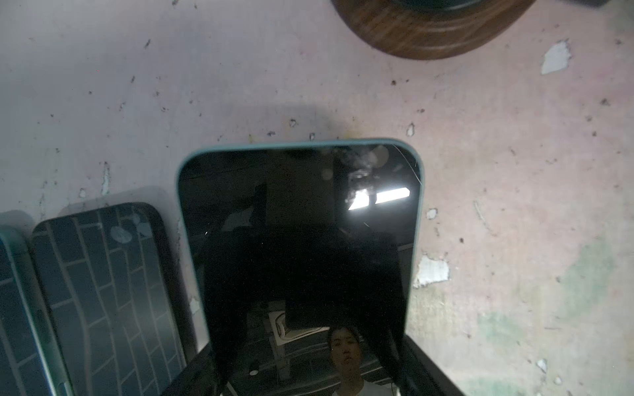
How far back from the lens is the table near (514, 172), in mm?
95
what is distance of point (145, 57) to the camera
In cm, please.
10.8
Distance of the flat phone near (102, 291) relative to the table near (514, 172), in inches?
7.9
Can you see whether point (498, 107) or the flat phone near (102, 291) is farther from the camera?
flat phone near (102, 291)
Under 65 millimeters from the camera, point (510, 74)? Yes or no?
No
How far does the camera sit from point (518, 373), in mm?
103
